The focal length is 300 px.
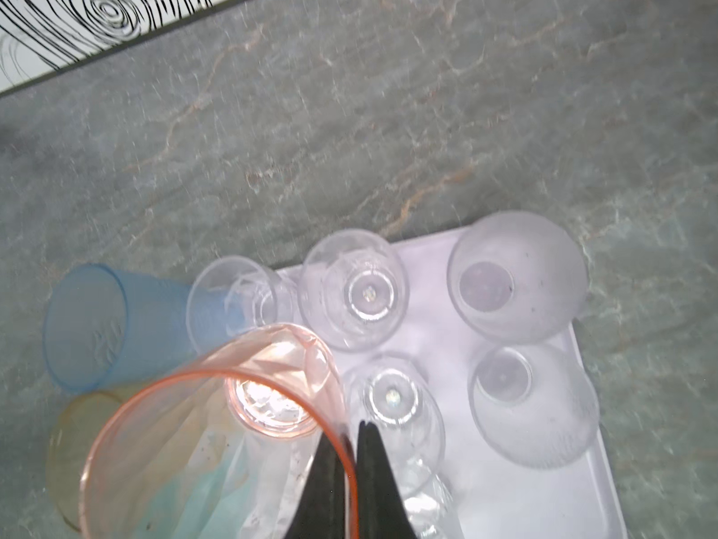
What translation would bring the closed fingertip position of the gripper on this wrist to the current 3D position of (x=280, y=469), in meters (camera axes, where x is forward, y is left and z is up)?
(0.030, 0.028, -0.028)

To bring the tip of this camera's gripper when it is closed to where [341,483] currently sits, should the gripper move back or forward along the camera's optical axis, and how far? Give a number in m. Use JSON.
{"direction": "back", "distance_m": 0.023}

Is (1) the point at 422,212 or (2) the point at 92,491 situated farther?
(1) the point at 422,212

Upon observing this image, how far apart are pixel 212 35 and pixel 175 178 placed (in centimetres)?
18.6

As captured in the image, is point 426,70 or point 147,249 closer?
point 426,70

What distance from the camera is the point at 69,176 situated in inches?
16.63

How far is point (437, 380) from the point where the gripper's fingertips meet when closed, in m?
0.21

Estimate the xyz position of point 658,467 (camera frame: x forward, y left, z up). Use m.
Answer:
(0.245, -0.233, -0.144)

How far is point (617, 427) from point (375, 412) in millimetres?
199

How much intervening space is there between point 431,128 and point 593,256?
18.6 cm

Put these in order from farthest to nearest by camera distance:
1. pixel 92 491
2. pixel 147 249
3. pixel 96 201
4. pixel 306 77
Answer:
pixel 96 201
pixel 147 249
pixel 306 77
pixel 92 491

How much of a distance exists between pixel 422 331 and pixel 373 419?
0.305 feet

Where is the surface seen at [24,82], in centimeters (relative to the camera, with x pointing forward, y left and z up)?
(49.6, 57.8, 30.3)

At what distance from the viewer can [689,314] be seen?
25.1cm

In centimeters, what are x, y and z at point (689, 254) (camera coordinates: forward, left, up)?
(25.5, -26.8, 1.2)

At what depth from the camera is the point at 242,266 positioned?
0.25 m

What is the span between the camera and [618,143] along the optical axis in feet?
0.90

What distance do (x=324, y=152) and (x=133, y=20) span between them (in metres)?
0.38

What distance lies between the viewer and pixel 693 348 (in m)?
0.25

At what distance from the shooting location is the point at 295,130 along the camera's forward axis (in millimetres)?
348

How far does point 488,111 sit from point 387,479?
0.33 metres

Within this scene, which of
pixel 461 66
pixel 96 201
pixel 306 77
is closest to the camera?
pixel 461 66

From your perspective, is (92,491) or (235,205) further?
(235,205)

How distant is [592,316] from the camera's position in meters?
0.27

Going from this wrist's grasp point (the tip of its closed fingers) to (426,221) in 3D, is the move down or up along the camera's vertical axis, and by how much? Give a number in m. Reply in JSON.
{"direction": "up", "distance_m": 0.095}

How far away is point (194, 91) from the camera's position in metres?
0.39

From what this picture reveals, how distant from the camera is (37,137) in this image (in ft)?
1.47
